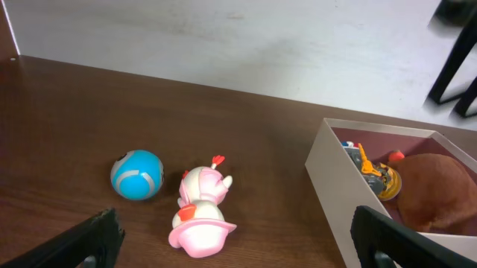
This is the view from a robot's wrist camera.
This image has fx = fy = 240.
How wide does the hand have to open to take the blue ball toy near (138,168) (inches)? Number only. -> 2.2
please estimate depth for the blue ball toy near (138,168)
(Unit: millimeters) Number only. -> 265
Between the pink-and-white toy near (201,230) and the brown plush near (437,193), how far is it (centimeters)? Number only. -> 28.8
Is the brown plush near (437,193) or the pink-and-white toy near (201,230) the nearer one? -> pink-and-white toy
